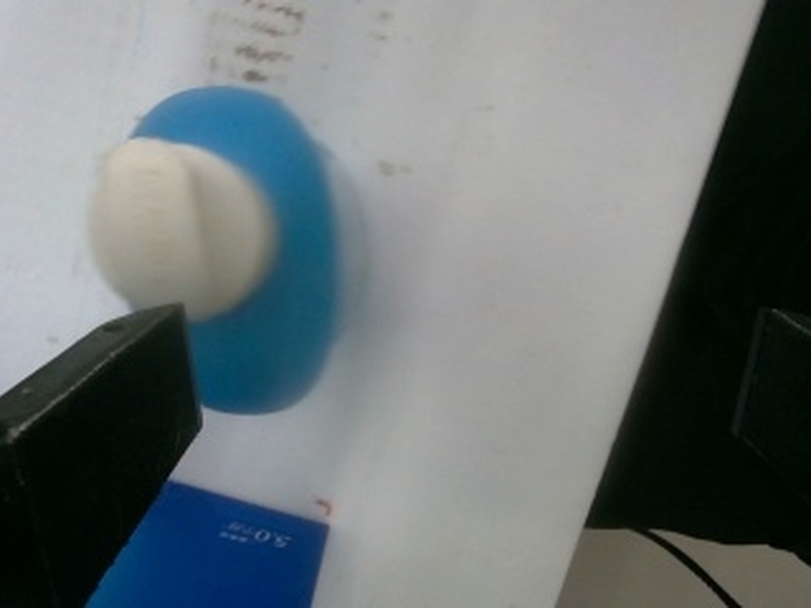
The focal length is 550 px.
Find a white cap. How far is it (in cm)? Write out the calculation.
Location: (181, 219)
Endpoints: (93, 213), (274, 247)
Span in pixels = √((274 − 93)² + (247 − 213)²) = 184 px
True span ≈ 3.2 cm
Depth = focal length × true span / span in pixels = 550 × 3.2 / 184 = 9.6 cm
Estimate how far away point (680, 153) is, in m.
0.29
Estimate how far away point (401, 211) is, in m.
0.29
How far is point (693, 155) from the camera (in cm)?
28.8
